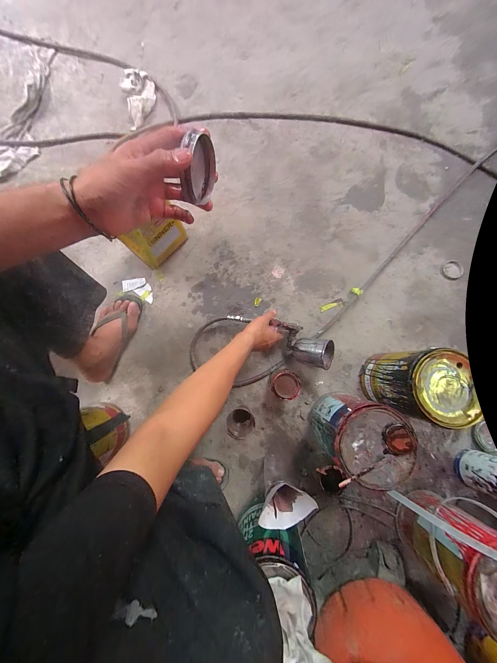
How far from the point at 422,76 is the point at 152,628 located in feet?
5.23

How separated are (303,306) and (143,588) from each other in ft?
2.13

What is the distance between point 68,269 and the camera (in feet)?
1.58

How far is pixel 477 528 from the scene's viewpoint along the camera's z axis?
1.551 feet

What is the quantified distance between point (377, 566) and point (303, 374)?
512 mm

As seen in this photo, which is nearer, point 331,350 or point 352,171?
point 331,350

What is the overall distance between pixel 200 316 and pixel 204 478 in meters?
0.44

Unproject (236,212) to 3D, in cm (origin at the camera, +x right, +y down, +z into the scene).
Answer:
(-3.9, -39.6, 73.0)

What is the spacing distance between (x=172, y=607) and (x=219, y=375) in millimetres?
260

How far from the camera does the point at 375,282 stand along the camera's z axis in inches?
27.82

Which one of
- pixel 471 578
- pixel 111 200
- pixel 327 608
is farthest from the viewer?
pixel 327 608

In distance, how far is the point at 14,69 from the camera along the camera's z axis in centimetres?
79.0

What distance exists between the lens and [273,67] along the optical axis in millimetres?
796

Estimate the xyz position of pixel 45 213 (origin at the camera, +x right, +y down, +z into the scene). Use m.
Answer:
(-0.221, -0.128, 0.240)

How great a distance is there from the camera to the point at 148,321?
0.69m

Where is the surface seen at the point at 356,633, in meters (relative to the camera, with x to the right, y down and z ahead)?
(0.219, 0.613, 0.446)

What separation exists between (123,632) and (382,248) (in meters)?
0.94

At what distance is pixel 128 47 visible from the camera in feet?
2.82

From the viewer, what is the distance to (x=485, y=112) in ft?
2.68

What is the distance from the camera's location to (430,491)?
0.63 metres

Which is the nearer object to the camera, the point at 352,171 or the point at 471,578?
the point at 471,578

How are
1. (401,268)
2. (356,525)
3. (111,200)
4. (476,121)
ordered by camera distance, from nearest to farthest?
(111,200) → (356,525) → (401,268) → (476,121)

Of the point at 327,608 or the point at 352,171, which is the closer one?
the point at 327,608
